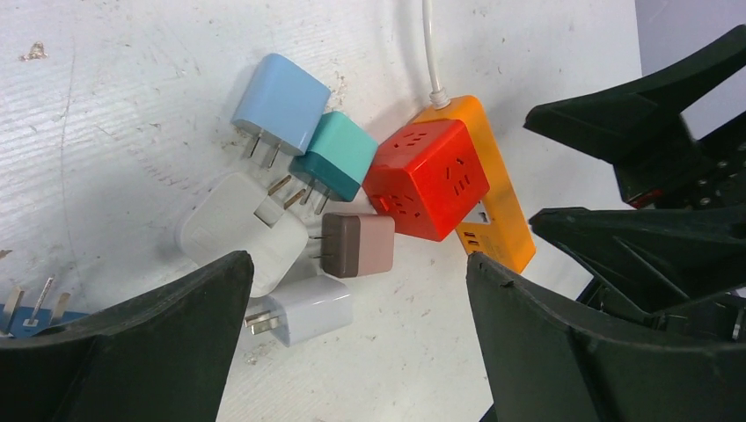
<question>Measuring in pixels up from the bottom edge of the photo, is the light blue plug at (286, 97) at a greater height than the red cube socket?</question>
<answer>yes</answer>
<question>To wedge a folded napkin into the gap between the white plug at (237, 220) and the red cube socket, which side of the red cube socket should it go against, from the camera's view: right or left?</question>
<answer>left</answer>
<question>If a marble started at the white plug at (237, 220) and rolled straight toward the left edge of the photo, would it cross the photo's centre line?</question>
<answer>no</answer>
<question>In a swap of the red cube socket and the light blue plug at (286, 97), is the red cube socket's trip across the image toward the left or right?</question>
<answer>left</answer>
<question>Using the usual image convention with the origin at the top-left corner, which has a smaller row index: the light blue plug at (286, 97) or the white plug at (237, 220)?</question>
<answer>the light blue plug</answer>
